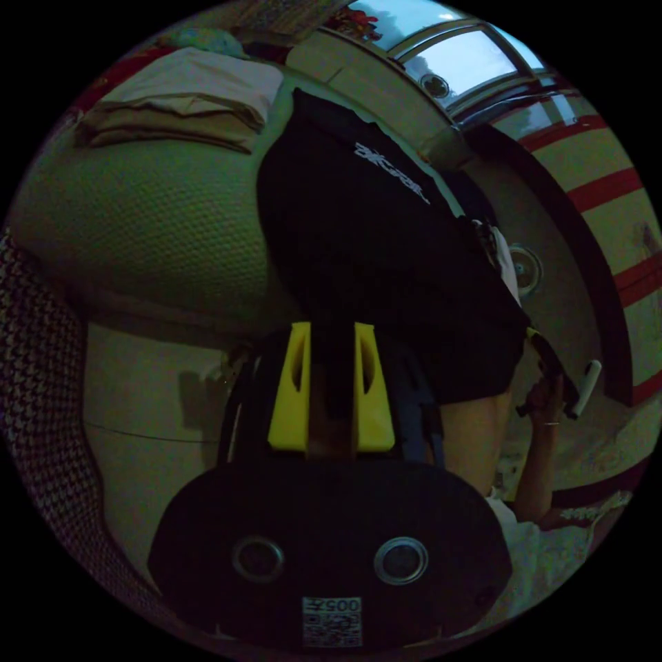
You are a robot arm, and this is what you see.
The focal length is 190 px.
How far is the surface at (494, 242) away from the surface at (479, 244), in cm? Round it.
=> 10 centimetres
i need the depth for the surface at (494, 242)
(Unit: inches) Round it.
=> 31 inches
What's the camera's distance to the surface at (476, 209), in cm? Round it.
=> 180 centimetres
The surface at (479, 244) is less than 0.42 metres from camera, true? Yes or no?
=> no
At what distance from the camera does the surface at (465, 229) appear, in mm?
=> 959 millimetres
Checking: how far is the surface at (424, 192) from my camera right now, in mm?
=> 724 millimetres
